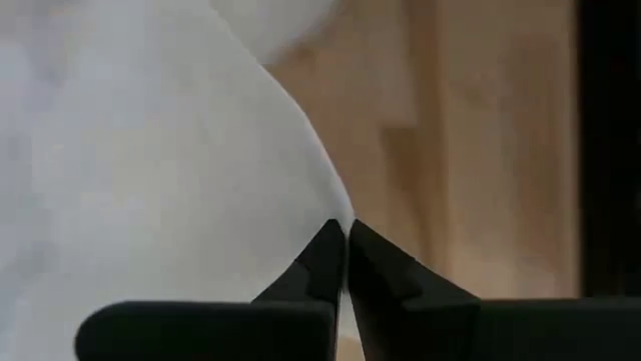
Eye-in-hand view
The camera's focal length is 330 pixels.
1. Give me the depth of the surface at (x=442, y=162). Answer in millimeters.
242
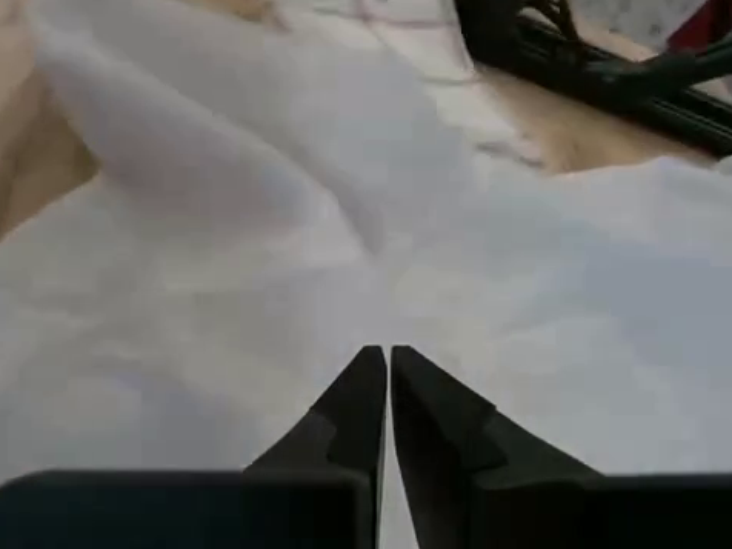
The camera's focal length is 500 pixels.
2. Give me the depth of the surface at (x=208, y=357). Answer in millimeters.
184
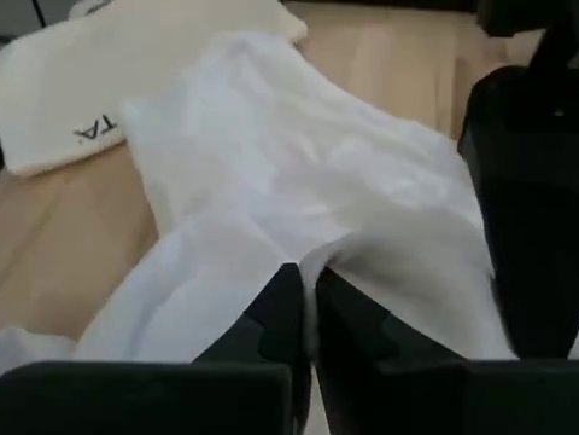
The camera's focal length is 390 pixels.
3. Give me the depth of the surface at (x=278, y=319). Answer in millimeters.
72
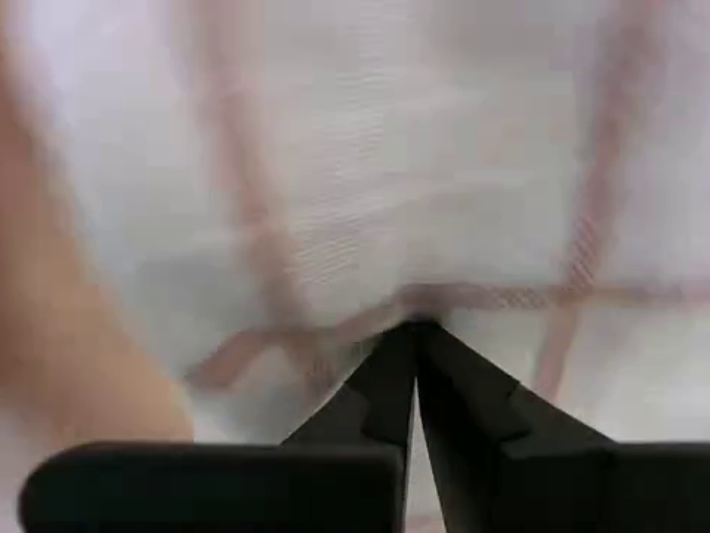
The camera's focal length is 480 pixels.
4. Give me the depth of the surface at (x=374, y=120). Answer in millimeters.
90
